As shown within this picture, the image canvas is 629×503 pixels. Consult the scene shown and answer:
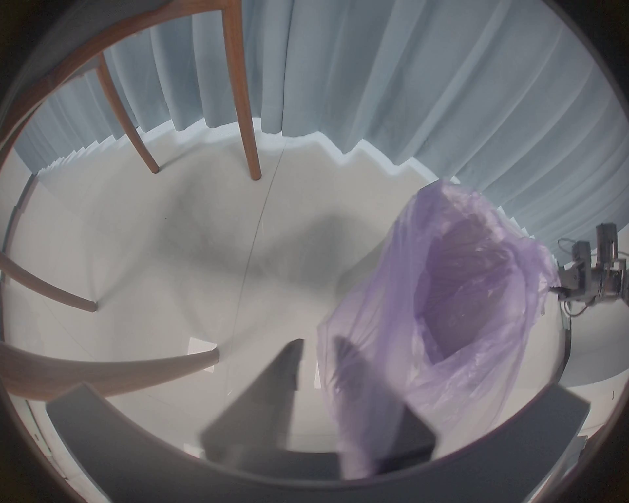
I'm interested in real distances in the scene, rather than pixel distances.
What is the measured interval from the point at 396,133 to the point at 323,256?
43.3 centimetres

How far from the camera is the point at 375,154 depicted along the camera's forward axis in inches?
20.92

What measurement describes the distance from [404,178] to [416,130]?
17.7 centimetres

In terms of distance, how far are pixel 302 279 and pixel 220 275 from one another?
0.168m

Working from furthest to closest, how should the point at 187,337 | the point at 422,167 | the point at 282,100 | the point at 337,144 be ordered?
the point at 422,167 > the point at 337,144 > the point at 282,100 > the point at 187,337

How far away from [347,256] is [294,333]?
19.9 centimetres

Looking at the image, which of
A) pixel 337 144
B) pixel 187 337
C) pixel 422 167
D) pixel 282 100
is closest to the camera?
pixel 187 337

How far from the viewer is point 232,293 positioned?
0.308 meters

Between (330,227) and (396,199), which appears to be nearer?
(330,227)

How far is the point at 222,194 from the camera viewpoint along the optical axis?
38.2 cm

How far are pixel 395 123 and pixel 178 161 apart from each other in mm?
666

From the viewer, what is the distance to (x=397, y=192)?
48.5 centimetres

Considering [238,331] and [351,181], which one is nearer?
[238,331]

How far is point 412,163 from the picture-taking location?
0.554m

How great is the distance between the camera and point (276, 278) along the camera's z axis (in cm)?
33.4

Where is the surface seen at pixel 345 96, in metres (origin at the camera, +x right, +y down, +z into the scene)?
(0.081, -0.407, 0.343)

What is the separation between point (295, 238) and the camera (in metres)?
0.372

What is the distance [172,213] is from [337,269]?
1.400 ft

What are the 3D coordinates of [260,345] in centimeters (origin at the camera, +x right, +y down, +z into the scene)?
(-9.9, 17.4, 28.2)

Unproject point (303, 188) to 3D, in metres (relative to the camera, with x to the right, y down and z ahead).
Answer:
(-0.027, -0.166, 0.426)

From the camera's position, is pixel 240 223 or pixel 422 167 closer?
pixel 240 223

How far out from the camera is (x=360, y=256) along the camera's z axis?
384 millimetres

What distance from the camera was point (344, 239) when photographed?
1.285 feet
